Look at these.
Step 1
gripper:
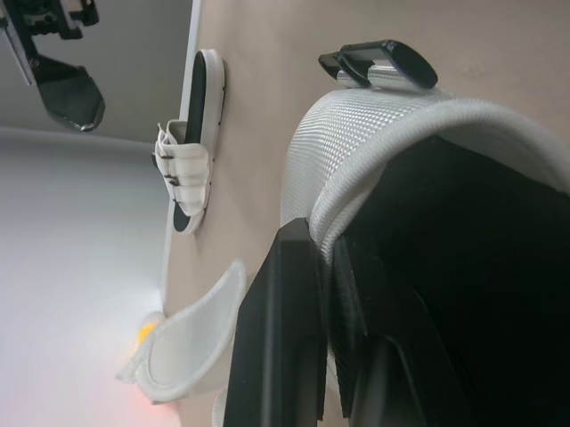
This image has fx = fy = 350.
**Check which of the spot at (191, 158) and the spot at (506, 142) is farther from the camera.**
the spot at (191, 158)

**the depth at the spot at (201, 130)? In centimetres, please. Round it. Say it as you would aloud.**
forty-six centimetres

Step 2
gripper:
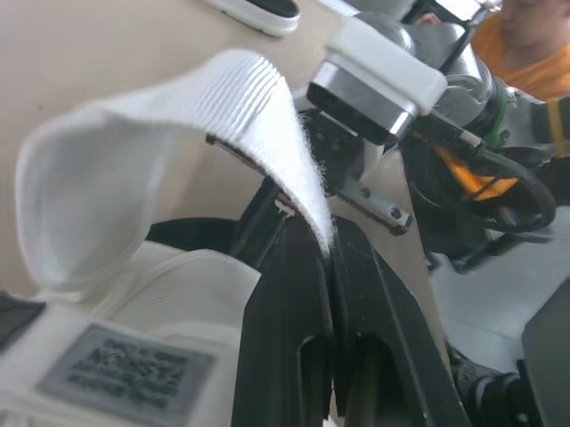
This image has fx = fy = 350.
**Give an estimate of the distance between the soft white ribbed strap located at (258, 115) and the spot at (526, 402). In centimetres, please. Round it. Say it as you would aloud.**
thirty-five centimetres

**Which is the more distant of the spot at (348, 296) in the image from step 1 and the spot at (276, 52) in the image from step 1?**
the spot at (276, 52) in the image from step 1

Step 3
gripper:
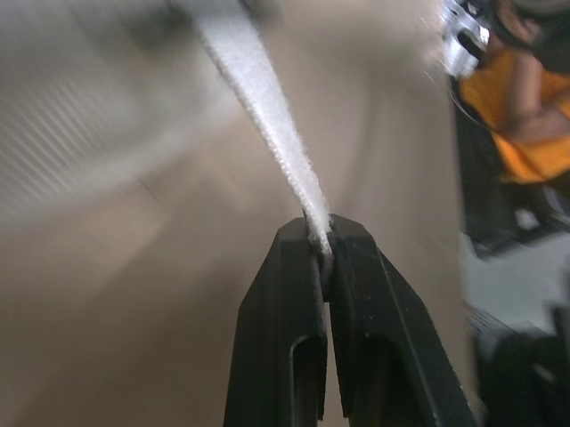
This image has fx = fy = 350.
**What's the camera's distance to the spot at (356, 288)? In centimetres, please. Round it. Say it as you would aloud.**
seven centimetres

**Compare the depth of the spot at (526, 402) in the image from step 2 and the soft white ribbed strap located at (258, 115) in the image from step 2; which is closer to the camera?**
the soft white ribbed strap located at (258, 115) in the image from step 2

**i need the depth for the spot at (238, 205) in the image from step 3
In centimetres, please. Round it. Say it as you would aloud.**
eleven centimetres

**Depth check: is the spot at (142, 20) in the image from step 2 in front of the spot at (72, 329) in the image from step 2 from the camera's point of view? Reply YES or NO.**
NO

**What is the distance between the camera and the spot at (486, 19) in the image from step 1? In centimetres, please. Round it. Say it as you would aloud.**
thirteen centimetres

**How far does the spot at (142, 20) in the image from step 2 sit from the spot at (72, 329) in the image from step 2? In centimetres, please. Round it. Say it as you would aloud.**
thirty centimetres

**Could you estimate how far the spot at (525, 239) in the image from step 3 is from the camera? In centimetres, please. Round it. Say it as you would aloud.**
eighty-six centimetres

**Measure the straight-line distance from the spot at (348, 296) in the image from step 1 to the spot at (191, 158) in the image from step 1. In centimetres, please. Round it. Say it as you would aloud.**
forty-three centimetres

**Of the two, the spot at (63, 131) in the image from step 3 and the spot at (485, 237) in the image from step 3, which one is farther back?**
the spot at (485, 237) in the image from step 3

